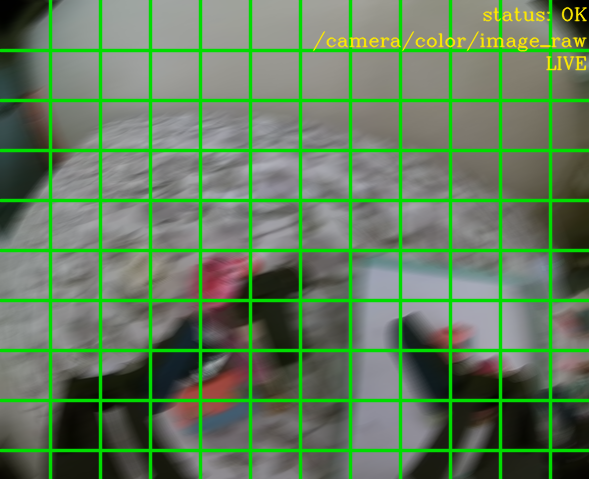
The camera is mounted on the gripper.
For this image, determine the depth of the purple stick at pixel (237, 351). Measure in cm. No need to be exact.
16 cm.

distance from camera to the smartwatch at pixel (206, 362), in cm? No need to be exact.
15 cm.

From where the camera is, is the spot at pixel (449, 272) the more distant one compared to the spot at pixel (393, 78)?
No.

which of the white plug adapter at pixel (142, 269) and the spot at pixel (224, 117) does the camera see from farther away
The spot at pixel (224, 117).

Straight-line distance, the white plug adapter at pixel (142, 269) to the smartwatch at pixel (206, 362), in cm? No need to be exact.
12 cm.

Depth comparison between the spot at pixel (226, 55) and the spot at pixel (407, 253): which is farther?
The spot at pixel (226, 55).

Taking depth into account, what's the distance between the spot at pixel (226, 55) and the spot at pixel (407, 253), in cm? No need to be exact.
51 cm.

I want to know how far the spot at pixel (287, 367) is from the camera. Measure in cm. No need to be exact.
18 cm.

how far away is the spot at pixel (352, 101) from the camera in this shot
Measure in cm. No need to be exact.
39 cm.

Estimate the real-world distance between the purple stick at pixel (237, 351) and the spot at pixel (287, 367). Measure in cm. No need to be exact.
5 cm.

